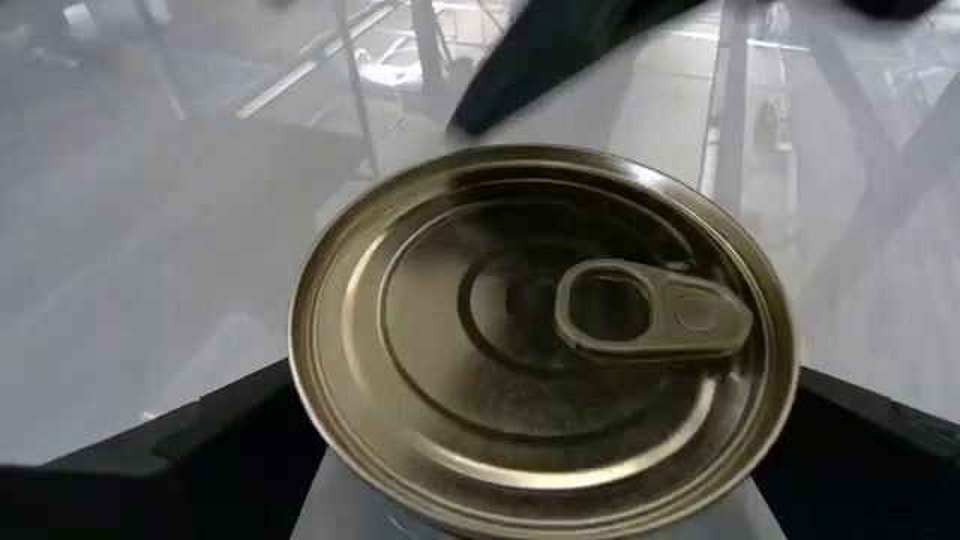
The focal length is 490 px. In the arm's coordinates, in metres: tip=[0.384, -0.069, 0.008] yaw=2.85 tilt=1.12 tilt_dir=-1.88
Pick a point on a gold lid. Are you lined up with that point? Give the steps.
Gold lid: pixel (540, 333)
Going straight down, the gripper lands at: (529, 359)
Offset right in the picture ≈ 0.000 m
Offset up in the picture ≈ -0.010 m (as if seen from straight overhead; perspective puts the point's pixel above the landing spot)
Picture right, in the arm's axes = (cos(yaw), sin(yaw)) = (cos(2.85), sin(2.85)) = (-0.958, 0.287)
Picture up, in the arm's axes = (-sin(yaw), cos(yaw)) = (-0.287, -0.958)
Move = offset right × picture right + offset up × picture up = 0.000 × (-0.958, 0.287) + (-0.010) × (-0.287, -0.958) = (0.003, 0.010) m
Target = tip + move = (0.384, -0.069) + (0.003, 0.010) = (0.387, -0.059) m
Length of the move = √(0.003² + 0.010²) = 0.010 m
Lined up (within 0.02 m)? 0.010 < 0.02, so yes
